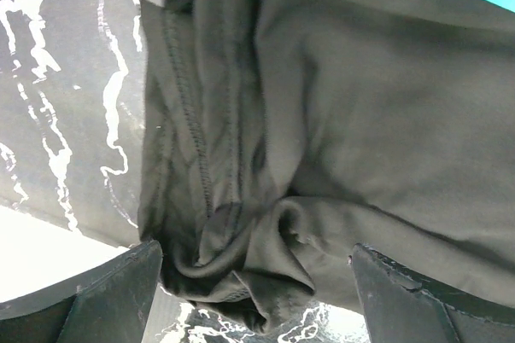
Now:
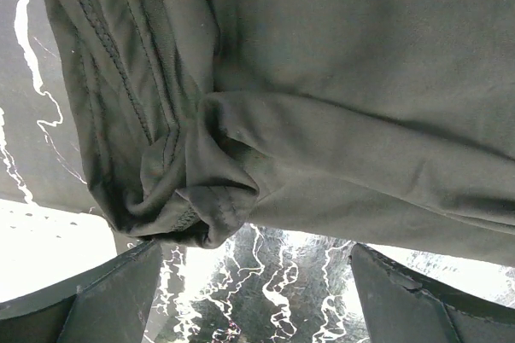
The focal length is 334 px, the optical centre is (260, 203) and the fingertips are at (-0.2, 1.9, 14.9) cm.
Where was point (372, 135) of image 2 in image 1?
[428, 250]
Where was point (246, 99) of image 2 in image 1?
[320, 206]
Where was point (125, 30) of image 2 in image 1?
[217, 125]
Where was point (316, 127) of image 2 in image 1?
[378, 236]
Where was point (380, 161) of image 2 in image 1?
[431, 272]
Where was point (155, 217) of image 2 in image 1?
[208, 290]
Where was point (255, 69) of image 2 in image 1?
[331, 176]
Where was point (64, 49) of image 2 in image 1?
[151, 123]
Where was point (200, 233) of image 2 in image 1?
[248, 312]
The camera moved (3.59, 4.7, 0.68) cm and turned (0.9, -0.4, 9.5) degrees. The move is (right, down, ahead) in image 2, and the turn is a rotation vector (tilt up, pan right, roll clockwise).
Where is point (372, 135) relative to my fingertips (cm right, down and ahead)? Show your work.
Match in image 1: (428, 250)
Lens distortion: small
Corrected for the turn = (428, 250) rotated by (-0.9, 0.4, -9.5) degrees = (437, 227)
Parallax in y = 227 − 135 = 92 px
Pixels from centre = 227 − 203 = 24 px
Depth = (focal length × move down − pixels from centre × move ahead) / parallax = (334 × 4.7 − 24 × 0.68) / 92 = (1569.8 − 16.32) / 92 = 1553.48 / 92 = 16.9 cm
Right of the camera = (x − centre x) × depth / focal length = (372 − 260) × 16.9 / 334 = 5.7 cm
Down from the camera = (y − centre y) × depth / focal length = (135 − 203) × 16.9 / 334 = -3.4 cm
Offset = (right, down, depth) − fingertips = (5.7, -3.4, 16.9) − (-0.2, 1.9, 14.9) = (5.9, -5.3, 2.0) cm
Between the fingers? no
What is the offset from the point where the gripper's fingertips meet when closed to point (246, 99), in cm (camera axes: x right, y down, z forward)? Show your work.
Match in image 1: (320, 206)
Lens distortion: small
Corrected for the turn = (320, 206) rotated by (-0.9, 0.4, -9.5) degrees = (323, 201)
Parallax in y = 201 − 99 = 102 px
Pixels from centre = 201 − 203 = -2 px
Depth = (focal length × move down − pixels from centre × move ahead) / parallax = (334 × 4.7 − (-2) × 0.68) / 102 = (1569.8 − (-1.36)) / 102 = 1571.16 / 102 = 15.4 cm
Right of the camera = (x − centre x) × depth / focal length = (246 − 260) × 15.4 / 334 = -0.6 cm
Down from the camera = (y − centre y) × depth / focal length = (99 − 203) × 15.4 / 334 = -4.8 cm
Offset = (right, down, depth) − fingertips = (-0.6, -4.8, 15.4) − (-0.2, 1.9, 14.9) = (-0.4, -6.7, 0.5) cm
Between the fingers? no
